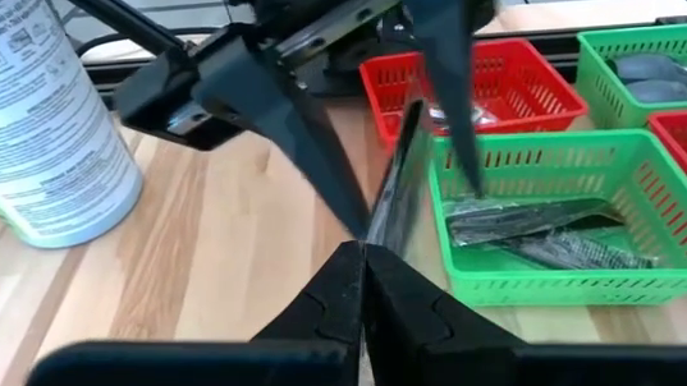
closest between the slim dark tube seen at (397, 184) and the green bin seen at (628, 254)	slim dark tube
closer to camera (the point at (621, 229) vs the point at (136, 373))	point at (136, 373)
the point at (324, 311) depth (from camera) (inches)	3
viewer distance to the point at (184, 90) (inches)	6
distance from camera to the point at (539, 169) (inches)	12
